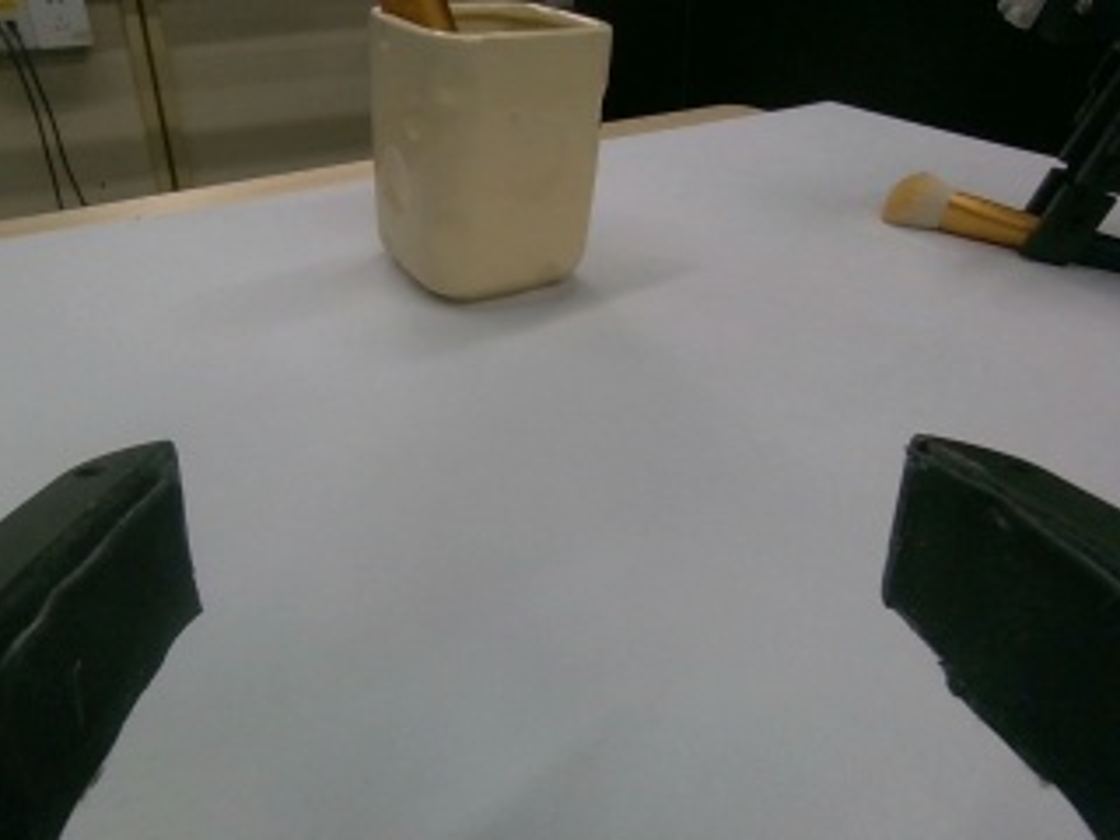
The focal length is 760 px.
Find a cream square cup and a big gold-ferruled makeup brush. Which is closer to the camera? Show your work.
Cream square cup: at (484, 92), depth ≈ 28.0 cm
Big gold-ferruled makeup brush: at (929, 204), depth ≈ 41.8 cm
Compare the depths: 28.0 < 41.8
Answer: cream square cup
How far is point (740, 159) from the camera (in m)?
0.527
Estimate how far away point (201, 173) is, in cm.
147.9
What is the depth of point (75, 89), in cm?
127.2
